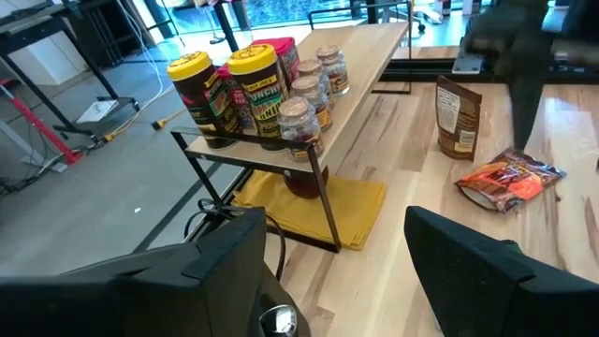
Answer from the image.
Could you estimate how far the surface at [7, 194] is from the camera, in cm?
Around 236.6 centimetres.
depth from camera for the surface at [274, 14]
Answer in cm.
Approximately 345.3 centimetres.
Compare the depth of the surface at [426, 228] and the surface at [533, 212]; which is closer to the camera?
That's the surface at [426, 228].
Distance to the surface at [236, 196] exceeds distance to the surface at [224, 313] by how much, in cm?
Approximately 43.8 centimetres.
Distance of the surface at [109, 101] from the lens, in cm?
About 289.5 centimetres from the camera.
